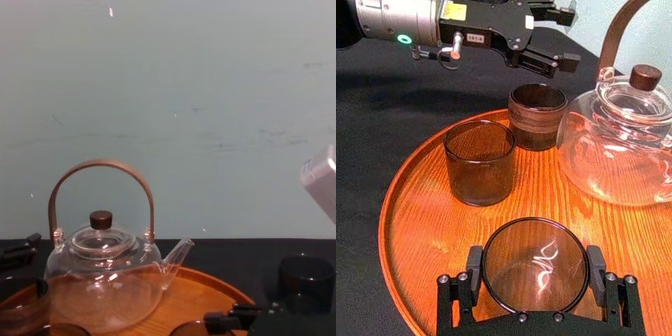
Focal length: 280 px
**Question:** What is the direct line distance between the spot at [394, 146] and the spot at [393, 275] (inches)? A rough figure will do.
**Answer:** 7 inches

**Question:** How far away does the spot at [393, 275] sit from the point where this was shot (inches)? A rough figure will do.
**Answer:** 9 inches

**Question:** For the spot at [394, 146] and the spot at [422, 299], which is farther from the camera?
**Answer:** the spot at [394, 146]

